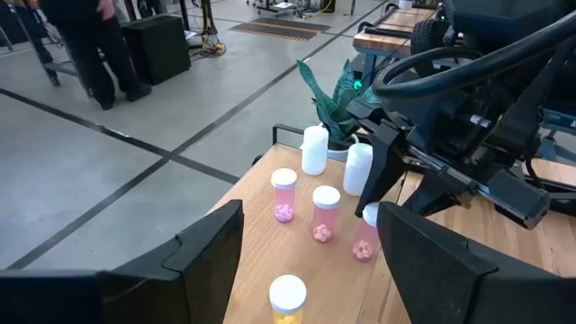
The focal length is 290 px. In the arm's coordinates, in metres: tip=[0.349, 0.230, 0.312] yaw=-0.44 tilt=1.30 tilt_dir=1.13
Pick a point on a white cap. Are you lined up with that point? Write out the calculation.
White cap: at (286, 287)
Where the gripper would land if lowered vertically: below the image
Error right in the image ≈ -0.014 m
Error up in the image ≈ 0.041 m
Image right, in the arm's axes = (cos(yaw), sin(yaw)) = (cos(-0.44), sin(-0.44)) = (0.905, -0.426)
Image up, in the arm's axes = (-sin(yaw), cos(yaw)) = (0.426, 0.905)
Move = error right × image right + error up × image up = -0.014 × (0.905, -0.426) + 0.041 × (0.426, 0.905) = (0.005, 0.043) m
New position = tip + move = (0.349, 0.230) + (0.005, 0.043) = (0.354, 0.273) m
Distance to move = √(0.005² + 0.043²) = 0.043 m
Lined up (within 0.02 m)? 0.043 ≥ 0.02, so no
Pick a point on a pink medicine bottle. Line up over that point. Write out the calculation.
Pink medicine bottle: at (366, 243)
Where the gripper would land if lowered vertically: below the image
Error right in the image ≈ 0.067 m
Error up in the image ≈ 0.120 m
Image right, in the arm's axes = (cos(yaw), sin(yaw)) = (cos(-0.44), sin(-0.44)) = (0.905, -0.426)
Image up, in the arm's axes = (-sin(yaw), cos(yaw)) = (0.426, 0.905)
Move = error right × image right + error up × image up = 0.067 × (0.905, -0.426) + 0.120 × (0.426, 0.905) = (0.112, 0.080) m
New position = tip + move = (0.349, 0.230) + (0.112, 0.080) = (0.461, 0.310) m
Distance to move = √(0.112² + 0.080²) = 0.138 m
Already lined up (within 0.02 m)? 0.138 ≥ 0.02, so no
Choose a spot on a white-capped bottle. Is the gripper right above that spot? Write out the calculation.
White-capped bottle: at (315, 145)
Where the gripper would land if lowered vertically: below the image
Error right in the image ≈ 0.021 m
Error up in the image ≈ 0.242 m
Image right, in the arm's axes = (cos(yaw), sin(yaw)) = (cos(-0.44), sin(-0.44)) = (0.905, -0.426)
Image up, in the arm's axes = (-sin(yaw), cos(yaw)) = (0.426, 0.905)
Move = error right × image right + error up × image up = 0.021 × (0.905, -0.426) + 0.242 × (0.426, 0.905) = (0.122, 0.210) m
New position = tip + move = (0.349, 0.230) + (0.122, 0.210) = (0.471, 0.440) m
Distance to move = √(0.122² + 0.210²) = 0.243 m
Lined up (within 0.02 m)? 0.243 ≥ 0.02, so no
